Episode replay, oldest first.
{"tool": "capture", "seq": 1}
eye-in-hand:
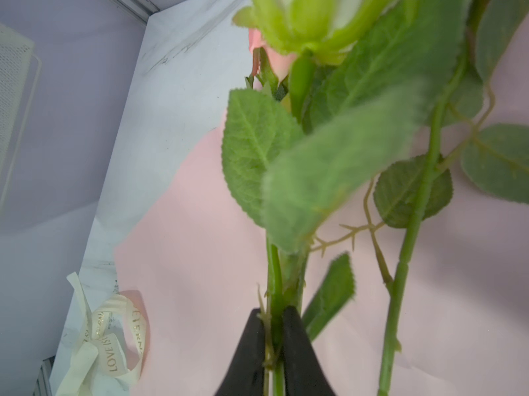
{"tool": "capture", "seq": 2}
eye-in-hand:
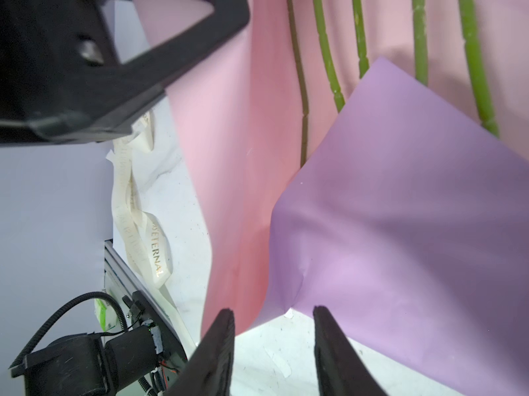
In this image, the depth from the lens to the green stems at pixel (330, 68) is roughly 15 centimeters.
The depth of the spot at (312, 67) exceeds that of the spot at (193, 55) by 7 centimeters.
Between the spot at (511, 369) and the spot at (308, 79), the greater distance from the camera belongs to the spot at (308, 79).
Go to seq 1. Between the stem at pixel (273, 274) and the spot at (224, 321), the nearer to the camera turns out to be the stem at pixel (273, 274).
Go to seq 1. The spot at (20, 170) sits 39 centimeters from the camera.
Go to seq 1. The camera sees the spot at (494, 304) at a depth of 10 centimeters.
